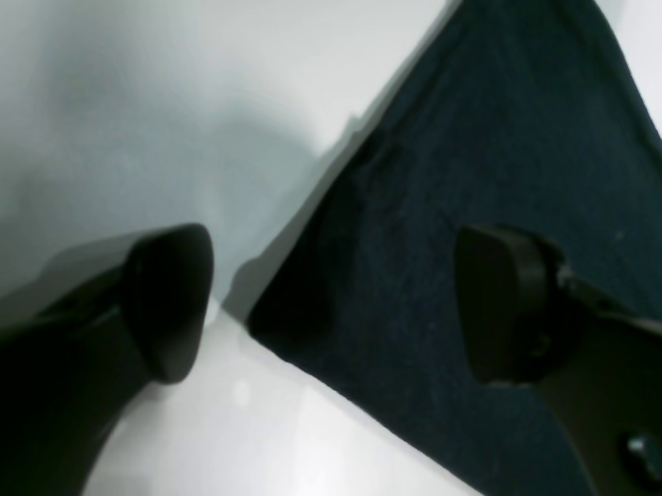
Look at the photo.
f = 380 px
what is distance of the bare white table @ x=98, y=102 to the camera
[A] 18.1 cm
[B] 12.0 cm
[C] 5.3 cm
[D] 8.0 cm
B
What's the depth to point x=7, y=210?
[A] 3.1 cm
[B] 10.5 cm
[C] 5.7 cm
B
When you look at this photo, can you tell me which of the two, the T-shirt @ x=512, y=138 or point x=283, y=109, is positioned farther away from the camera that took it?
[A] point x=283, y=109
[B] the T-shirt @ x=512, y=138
B
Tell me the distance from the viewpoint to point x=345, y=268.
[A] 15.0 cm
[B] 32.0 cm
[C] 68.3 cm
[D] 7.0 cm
A
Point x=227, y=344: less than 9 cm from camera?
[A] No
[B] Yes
A
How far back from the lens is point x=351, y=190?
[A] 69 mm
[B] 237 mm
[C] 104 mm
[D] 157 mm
D
